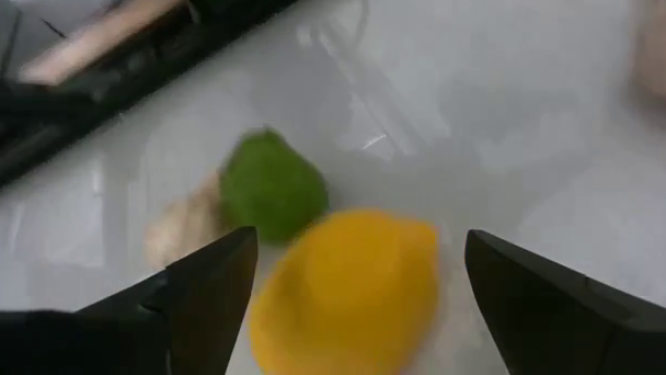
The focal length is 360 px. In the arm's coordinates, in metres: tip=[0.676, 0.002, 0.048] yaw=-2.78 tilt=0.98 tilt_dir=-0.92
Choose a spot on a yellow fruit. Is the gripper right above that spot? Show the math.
Yellow fruit: pixel (346, 293)
Going straight down, the gripper lands at: (364, 239)
Error right in the image ≈ -0.006 m
Error up in the image ≈ -0.016 m
Image right, in the arm's axes = (cos(yaw), sin(yaw)) = (cos(-2.78), sin(-2.78)) = (-0.935, -0.354)
Image up, in the arm's axes = (-sin(yaw), cos(yaw)) = (0.354, -0.935)
Move = error right * image right + error up * image up = -0.006 * (-0.935, -0.354) + (-0.016) * (0.354, -0.935) = (0.000, 0.017) m
New position = tip + move = (0.676, 0.002) + (0.000, 0.017) = (0.676, 0.019) m
Distance to move = sqrt(0.000^2 + 0.017^2) = 0.017 m
Lined up (within 0.02 m)? 0.017 < 0.02, so yes
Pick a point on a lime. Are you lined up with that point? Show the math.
Lime: pixel (272, 185)
Going straight down, the gripper lands at: (364, 239)
Error right in the image ≈ -0.035 m
Error up in the image ≈ 0.028 m
Image right, in the arm's axes = (cos(yaw), sin(yaw)) = (cos(-2.78), sin(-2.78)) = (-0.935, -0.354)
Image up, in the arm's axes = (-sin(yaw), cos(yaw)) = (0.354, -0.935)
Move = error right * image right + error up * image up = -0.035 * (-0.935, -0.354) + 0.028 * (0.354, -0.935) = (0.043, -0.014) m
New position = tip + move = (0.676, 0.002) + (0.043, -0.014) = (0.719, -0.012) m
Distance to move = sqrt(0.043^2 + (-0.014)^2) = 0.045 m
Lined up (within 0.02 m)? 0.045 >= 0.02, so no
